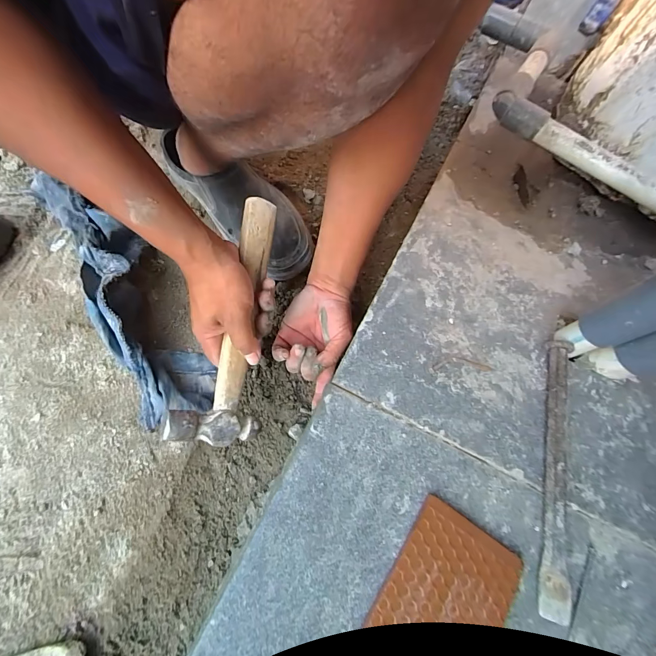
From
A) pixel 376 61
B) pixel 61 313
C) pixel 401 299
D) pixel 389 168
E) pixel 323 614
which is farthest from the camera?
pixel 61 313

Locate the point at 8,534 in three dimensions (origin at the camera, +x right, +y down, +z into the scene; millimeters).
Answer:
(-313, 202, 326)

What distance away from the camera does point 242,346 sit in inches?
12.82

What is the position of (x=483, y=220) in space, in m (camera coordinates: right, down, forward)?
(0.198, -0.137, 0.424)

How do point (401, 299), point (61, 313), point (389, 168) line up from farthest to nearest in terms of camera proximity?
point (61, 313) > point (401, 299) > point (389, 168)

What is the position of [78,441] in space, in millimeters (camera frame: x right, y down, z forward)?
(-270, 124, 362)

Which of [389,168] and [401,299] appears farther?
[401,299]

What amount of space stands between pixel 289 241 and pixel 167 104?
0.186m

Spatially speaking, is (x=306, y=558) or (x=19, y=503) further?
(x=19, y=503)

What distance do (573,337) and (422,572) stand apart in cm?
26.6

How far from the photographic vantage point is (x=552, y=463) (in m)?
0.301

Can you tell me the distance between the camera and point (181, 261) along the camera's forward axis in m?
0.292

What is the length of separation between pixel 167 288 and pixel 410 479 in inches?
14.44

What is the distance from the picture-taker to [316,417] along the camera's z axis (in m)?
0.314

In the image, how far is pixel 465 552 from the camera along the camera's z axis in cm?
27.0

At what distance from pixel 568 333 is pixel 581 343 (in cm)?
2.0

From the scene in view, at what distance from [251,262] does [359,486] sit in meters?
0.236

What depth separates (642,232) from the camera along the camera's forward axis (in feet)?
1.432

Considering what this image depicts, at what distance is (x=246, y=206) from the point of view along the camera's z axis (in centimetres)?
34.1

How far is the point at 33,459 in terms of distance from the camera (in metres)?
0.350

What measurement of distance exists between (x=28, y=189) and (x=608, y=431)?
775 millimetres

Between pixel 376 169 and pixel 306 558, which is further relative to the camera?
pixel 376 169

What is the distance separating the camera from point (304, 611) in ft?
0.839
